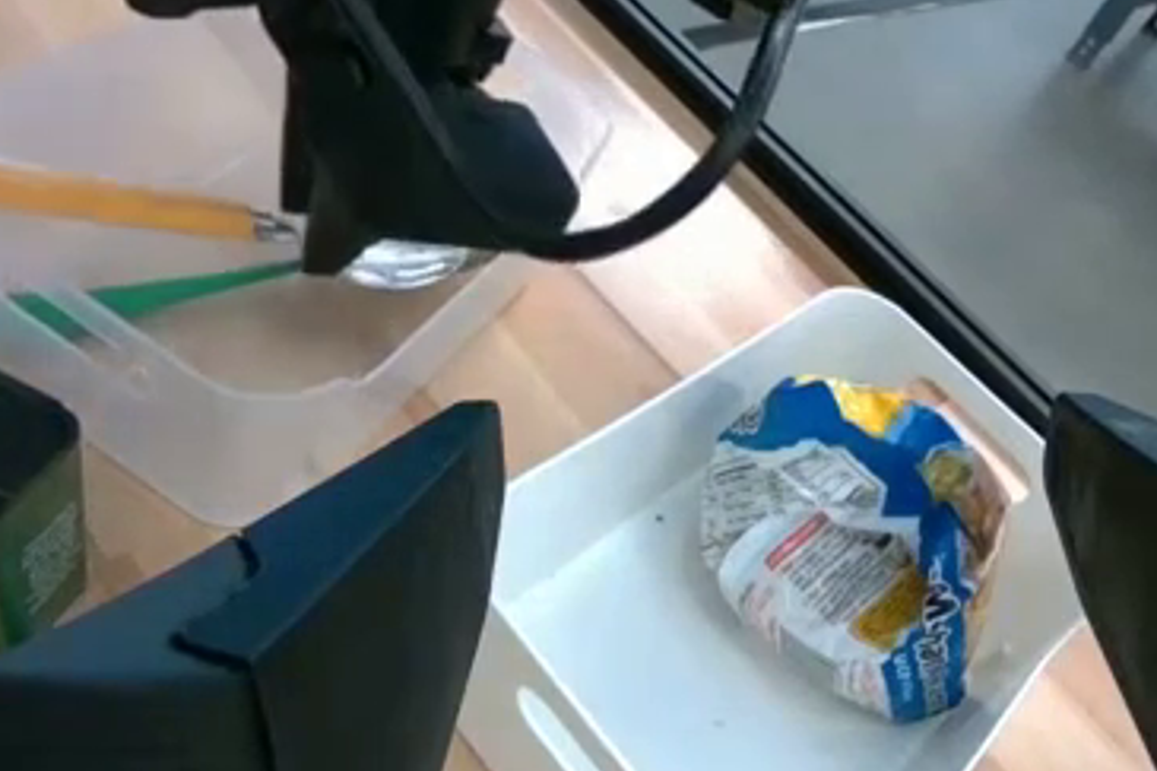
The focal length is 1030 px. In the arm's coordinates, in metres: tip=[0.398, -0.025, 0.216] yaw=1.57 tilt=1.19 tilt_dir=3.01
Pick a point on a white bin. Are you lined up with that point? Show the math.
White bin: pixel (645, 664)
Where the gripper would land if lowered straight down: below the picture
Error right in the picture ≈ 0.044 m
Error up in the picture ≈ 0.092 m
Picture right, in the arm's axes = (cos(yaw), sin(yaw)) = (cos(1.57), sin(1.57)) = (0.001, 1.000)
Picture up, in the arm's axes = (-sin(yaw), cos(yaw)) = (-1.000, 0.001)
Move = error right × picture right + error up × picture up = 0.044 × (0.001, 1.000) + 0.092 × (-1.000, 0.001) = (-0.092, 0.044) m
Target = tip + move = (0.398, -0.025) + (-0.092, 0.044) = (0.306, 0.019) m
Length of the move = √((-0.092)² + 0.044²) = 0.102 m
Lined up (within 0.02 m)? 0.102 ≥ 0.02, so no
